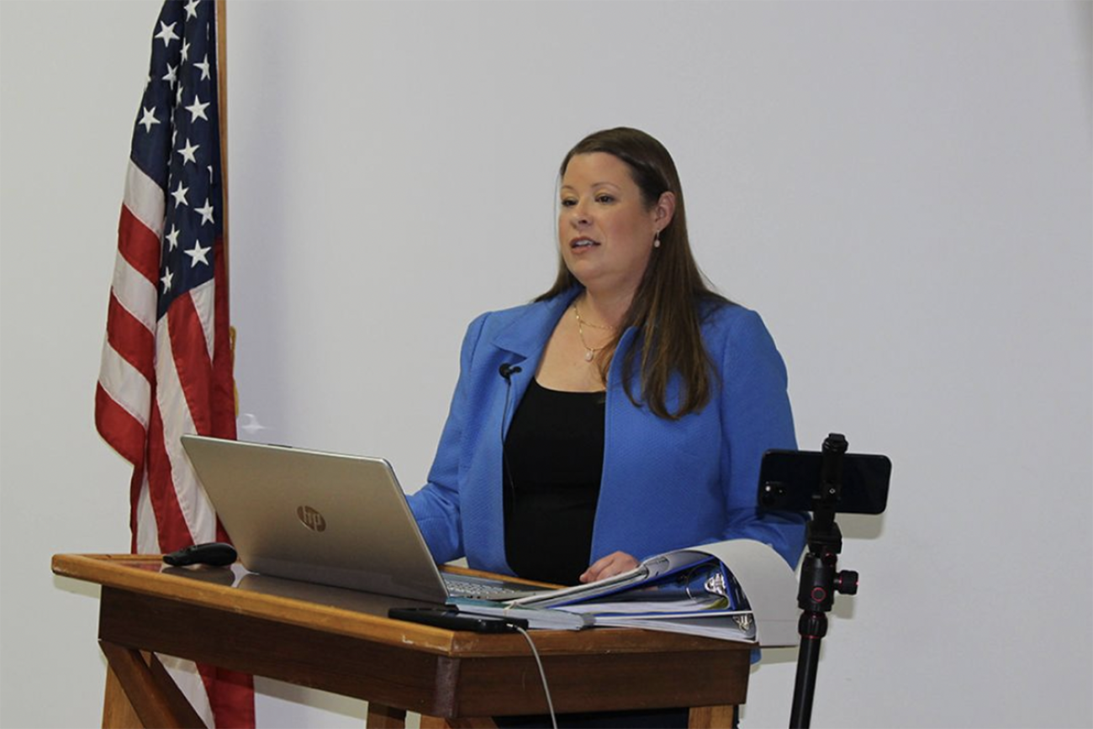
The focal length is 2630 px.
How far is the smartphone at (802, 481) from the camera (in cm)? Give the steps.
Edge pixels: (759, 481), (889, 485)
Real size parallel to the image plane ≈ 15.8 cm
Size in the image = √((889 - 759)² + (485 - 481)²) = 130 px
Distance from the camera = focal length · real size / size in the image = 2630 · 15.8 / 130 = 319.6 cm
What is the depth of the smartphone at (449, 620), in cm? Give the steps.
Edge pixels: (389, 609), (525, 631)
Real size parallel to the image plane ≈ 15.3 cm
Size in the image = √((525 - 389)² + (631 - 609)²) = 138 px
Distance from the camera = focal length · real size / size in the image = 2630 · 15.3 / 138 = 291.6 cm
